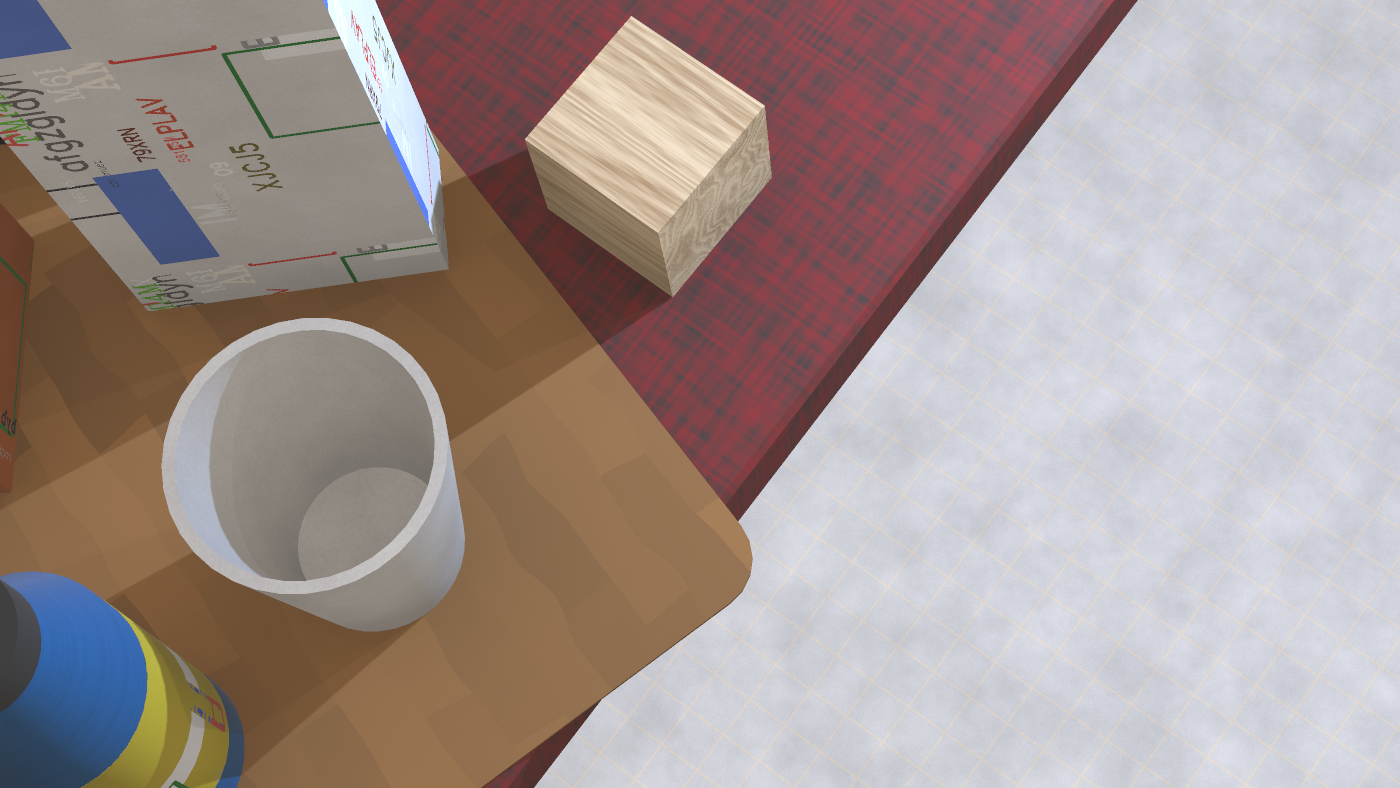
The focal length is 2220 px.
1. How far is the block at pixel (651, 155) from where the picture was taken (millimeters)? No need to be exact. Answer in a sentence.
The camera is 558 mm from the block at pixel (651, 155).
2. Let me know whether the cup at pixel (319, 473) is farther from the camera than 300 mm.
Yes
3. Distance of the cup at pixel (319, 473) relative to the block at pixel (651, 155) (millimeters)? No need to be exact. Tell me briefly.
Around 118 mm, point to point.
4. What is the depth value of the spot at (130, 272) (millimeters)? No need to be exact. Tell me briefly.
Roughly 574 mm from the viewpoint.
